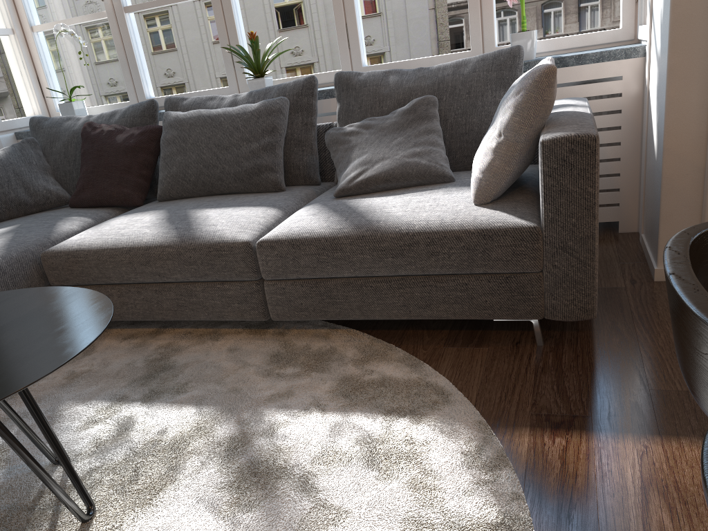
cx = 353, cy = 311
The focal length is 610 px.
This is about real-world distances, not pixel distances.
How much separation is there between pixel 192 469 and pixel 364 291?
802 mm

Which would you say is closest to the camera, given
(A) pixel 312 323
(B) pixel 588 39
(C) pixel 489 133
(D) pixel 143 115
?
(C) pixel 489 133

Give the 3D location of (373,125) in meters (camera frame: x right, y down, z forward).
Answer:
(0.08, -0.77, 2.53)

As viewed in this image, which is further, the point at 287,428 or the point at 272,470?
the point at 287,428

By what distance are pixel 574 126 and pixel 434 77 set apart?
0.95 meters

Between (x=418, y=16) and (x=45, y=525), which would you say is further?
(x=418, y=16)

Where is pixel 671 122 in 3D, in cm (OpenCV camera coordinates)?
(108, -65, 208)

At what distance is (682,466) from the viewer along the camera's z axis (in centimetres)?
135

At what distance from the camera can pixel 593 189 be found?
5.62ft

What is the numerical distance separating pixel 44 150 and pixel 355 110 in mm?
1732

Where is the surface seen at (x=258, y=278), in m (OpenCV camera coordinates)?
(-0.34, -0.12, 2.17)

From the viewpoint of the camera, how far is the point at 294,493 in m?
1.43

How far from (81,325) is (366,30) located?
193 feet

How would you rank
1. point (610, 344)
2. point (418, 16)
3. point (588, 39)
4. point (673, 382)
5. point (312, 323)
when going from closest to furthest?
point (673, 382) → point (610, 344) → point (312, 323) → point (588, 39) → point (418, 16)

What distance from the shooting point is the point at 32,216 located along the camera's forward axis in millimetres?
2994

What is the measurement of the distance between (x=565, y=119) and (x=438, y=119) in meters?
0.65

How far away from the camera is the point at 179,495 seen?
149cm

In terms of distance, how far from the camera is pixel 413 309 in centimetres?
201

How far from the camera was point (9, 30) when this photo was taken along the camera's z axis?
368 cm

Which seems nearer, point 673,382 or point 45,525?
point 45,525

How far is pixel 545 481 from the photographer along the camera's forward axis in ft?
4.49

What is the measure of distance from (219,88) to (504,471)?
2.91 m

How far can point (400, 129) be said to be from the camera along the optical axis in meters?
2.47
